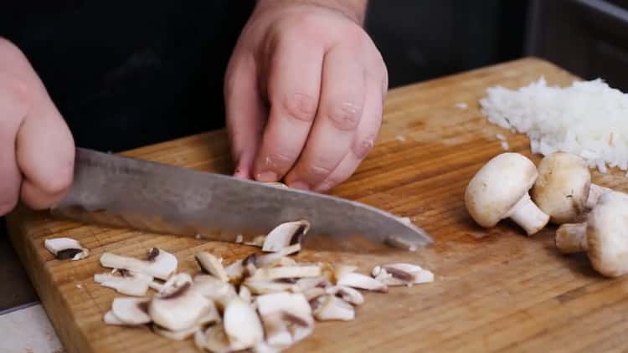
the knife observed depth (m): 0.64
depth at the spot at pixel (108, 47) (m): 0.78
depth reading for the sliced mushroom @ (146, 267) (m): 0.61
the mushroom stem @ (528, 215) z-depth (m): 0.64
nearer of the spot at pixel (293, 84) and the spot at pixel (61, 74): spot at pixel (293, 84)
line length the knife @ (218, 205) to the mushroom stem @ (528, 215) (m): 0.17
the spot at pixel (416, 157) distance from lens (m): 0.73
